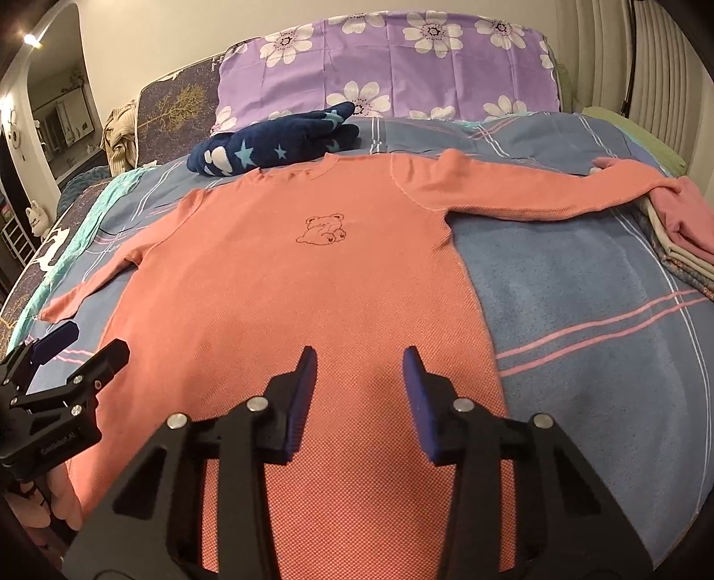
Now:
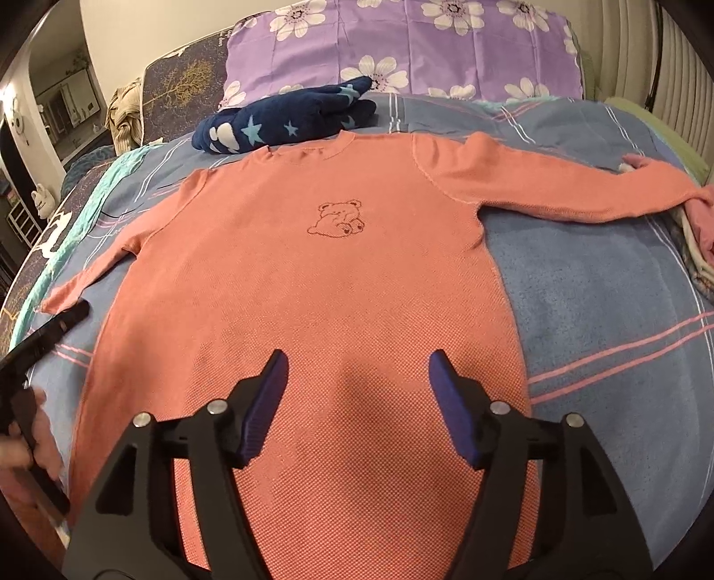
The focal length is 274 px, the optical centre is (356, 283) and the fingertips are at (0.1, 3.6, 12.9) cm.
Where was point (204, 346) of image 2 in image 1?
[202, 346]
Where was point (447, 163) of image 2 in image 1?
[421, 178]
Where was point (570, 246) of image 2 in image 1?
[534, 242]
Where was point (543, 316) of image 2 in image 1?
[508, 301]
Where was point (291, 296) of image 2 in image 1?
[281, 297]
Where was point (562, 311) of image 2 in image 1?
[525, 296]
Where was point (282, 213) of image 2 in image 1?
[273, 227]
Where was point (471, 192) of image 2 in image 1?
[442, 201]
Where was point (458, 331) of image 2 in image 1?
[429, 317]
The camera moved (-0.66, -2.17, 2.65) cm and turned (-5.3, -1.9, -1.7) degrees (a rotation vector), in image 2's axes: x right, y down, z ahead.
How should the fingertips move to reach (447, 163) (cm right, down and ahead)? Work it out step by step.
Same point in image 1: (421, 178)
Lens distortion: too large to triangulate
Estimated depth ~ 27.2 cm
Right of the camera ~ 10.1 cm
Down from the camera ~ -13.3 cm
Offset = (right, down, depth) - fingertips = (10.1, -13.3, 27.2) - (0.1, 3.6, 12.9) = (10.0, -16.9, 14.3) cm
Between the fingers? no
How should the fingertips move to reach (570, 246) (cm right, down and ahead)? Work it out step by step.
Same point in image 1: (534, 242)
Lens distortion: too large to triangulate
Estimated depth ~ 18.2 cm
Right of the camera ~ 18.4 cm
Down from the camera ~ -3.1 cm
Offset = (right, down, depth) - fingertips = (18.4, -3.1, 18.2) - (0.1, 3.6, 12.9) = (18.3, -6.7, 5.3) cm
Between the fingers? no
